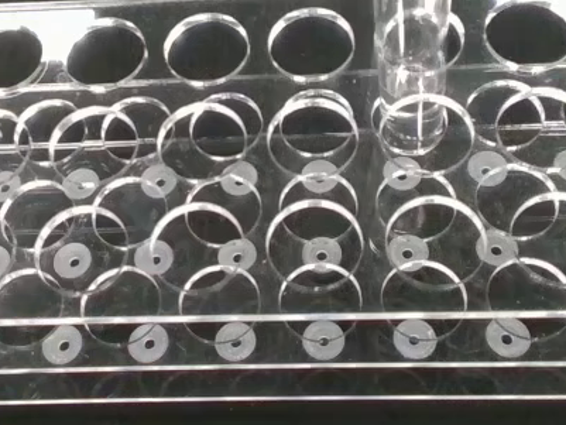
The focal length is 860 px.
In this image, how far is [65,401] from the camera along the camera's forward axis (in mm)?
233

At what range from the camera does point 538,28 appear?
269mm

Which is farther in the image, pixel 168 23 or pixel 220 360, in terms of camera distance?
pixel 220 360

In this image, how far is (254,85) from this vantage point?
0.657 feet

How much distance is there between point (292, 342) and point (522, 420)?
0.200 ft

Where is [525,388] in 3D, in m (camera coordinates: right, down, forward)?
(0.062, 0.045, 0.226)

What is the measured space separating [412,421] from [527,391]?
3.0 centimetres

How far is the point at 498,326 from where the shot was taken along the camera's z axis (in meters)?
0.231

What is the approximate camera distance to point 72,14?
0.201 m

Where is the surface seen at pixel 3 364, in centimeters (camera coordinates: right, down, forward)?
(-7.7, 4.2, 23.6)

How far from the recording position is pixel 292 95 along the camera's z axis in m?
0.200

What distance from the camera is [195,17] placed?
199mm

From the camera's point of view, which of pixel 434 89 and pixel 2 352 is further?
pixel 2 352

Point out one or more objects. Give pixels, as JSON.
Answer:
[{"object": "clear rack", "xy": [215, 309]}]

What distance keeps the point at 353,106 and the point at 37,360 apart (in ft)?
0.366

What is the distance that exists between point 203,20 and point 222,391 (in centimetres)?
9.8

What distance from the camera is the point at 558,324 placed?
230 millimetres

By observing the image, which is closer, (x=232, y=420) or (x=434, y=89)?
(x=434, y=89)
